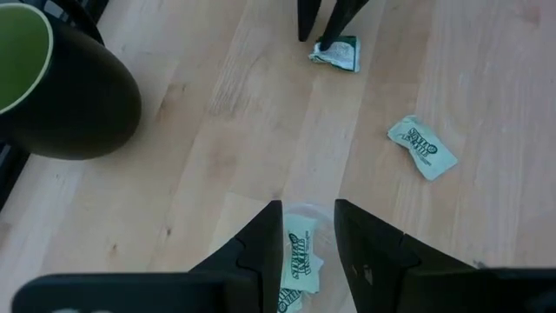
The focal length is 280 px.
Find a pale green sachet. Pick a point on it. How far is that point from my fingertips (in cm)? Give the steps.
Where the fingertips would meet: at (306, 208), depth ≈ 11.0 cm
Pale green sachet: at (410, 133), depth ≈ 24.4 cm
Ahead = object depth - fingertip depth = 24.4 - 11.0 = 13.4 cm
Right of the fingertips ≈ 10.3 cm
Down from the fingertips ≈ -4.2 cm
Total distance = sqrt(ahead^2 + right^2 + down^2) = sqrt(13.4^2 + 10.3^2 + (-4.2)^2) = 17.4 cm
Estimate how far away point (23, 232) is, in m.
0.26
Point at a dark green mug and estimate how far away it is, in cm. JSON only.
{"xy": [70, 96], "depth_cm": 18.8}
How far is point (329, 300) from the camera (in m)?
0.22
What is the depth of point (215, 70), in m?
0.28
